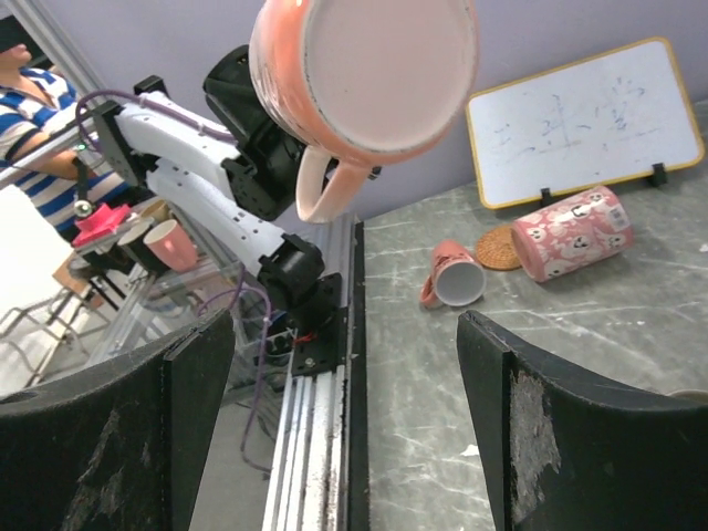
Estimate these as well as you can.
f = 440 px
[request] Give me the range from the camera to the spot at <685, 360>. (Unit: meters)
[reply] Depth: 0.42 meters.
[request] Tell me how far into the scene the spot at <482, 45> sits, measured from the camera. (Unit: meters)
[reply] About 0.70 meters from the camera.
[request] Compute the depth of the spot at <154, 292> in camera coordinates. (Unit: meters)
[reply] That's 1.00 meters.
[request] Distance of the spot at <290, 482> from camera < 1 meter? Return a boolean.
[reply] True
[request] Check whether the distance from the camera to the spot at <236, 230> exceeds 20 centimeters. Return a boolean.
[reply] True
